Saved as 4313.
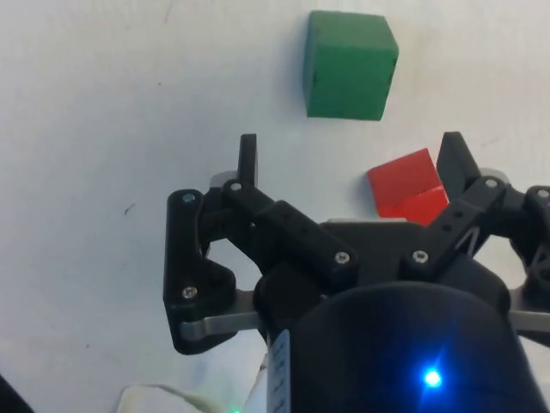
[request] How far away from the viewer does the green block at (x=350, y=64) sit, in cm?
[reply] Close to 30.8 centimeters.
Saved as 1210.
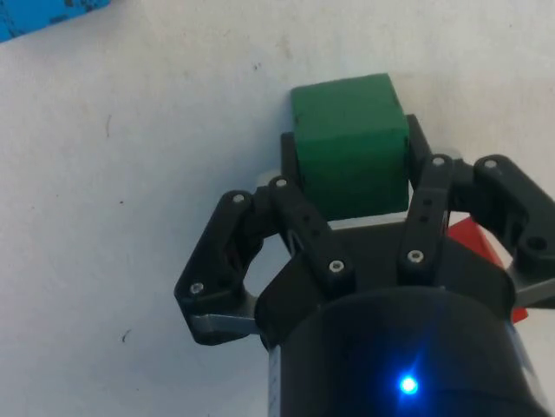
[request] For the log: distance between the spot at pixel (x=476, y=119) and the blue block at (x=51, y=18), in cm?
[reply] 20.8 centimeters or so.
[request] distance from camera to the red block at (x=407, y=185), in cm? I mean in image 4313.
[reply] The depth is 39.3 centimeters.
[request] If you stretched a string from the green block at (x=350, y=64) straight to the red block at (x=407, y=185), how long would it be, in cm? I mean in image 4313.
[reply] My estimate is 12.2 centimeters.
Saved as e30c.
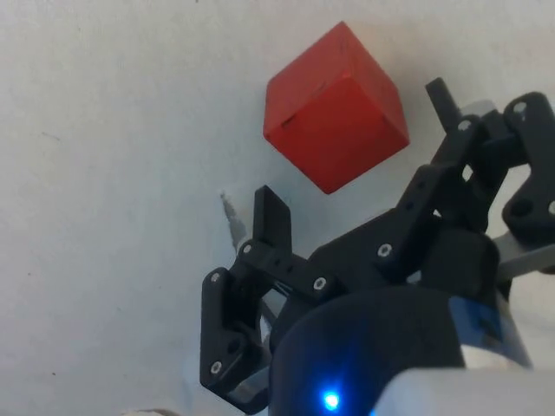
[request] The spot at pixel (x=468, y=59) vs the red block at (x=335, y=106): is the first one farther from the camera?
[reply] Yep
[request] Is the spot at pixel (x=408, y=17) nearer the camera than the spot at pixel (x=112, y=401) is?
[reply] Yep
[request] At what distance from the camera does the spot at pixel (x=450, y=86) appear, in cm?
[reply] The spot at pixel (x=450, y=86) sits about 27.5 centimeters away.
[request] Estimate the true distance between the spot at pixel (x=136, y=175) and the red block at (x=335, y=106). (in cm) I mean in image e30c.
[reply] I get 14.7 centimeters.
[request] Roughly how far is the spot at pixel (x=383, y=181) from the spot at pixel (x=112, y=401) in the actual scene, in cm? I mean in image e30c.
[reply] The distance is about 36.6 centimeters.
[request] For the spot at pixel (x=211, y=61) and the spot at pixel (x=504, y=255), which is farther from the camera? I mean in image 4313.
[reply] I'd go with the spot at pixel (x=504, y=255).
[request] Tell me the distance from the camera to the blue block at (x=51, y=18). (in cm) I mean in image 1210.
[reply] It's 18.6 centimeters away.
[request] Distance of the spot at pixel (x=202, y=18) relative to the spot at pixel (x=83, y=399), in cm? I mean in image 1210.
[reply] It comes to 32.9 centimeters.
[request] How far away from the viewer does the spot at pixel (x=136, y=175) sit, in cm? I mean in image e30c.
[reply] I'd estimate 32.2 centimeters.
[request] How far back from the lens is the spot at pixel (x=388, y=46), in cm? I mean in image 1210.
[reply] 25.2 centimeters from the camera.
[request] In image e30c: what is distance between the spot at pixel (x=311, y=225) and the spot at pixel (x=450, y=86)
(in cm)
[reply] Roughly 12.2 centimeters in a straight line.
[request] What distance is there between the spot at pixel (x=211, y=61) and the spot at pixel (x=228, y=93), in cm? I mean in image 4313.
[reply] Best guess: 2.6 centimeters.
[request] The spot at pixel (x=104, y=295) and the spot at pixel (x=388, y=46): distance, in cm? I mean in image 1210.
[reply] 23.7 centimeters or so.
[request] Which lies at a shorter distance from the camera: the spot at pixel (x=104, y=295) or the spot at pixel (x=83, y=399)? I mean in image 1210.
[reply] Closer: the spot at pixel (x=104, y=295)
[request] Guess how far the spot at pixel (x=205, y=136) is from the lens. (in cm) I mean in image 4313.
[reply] It's roughly 39.8 centimeters from the lens.
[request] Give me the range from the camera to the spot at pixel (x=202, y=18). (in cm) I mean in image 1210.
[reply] Estimated at 23.8 centimeters.
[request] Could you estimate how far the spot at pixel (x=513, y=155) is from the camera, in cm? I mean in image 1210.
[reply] The camera is 29.8 centimeters from the spot at pixel (x=513, y=155).
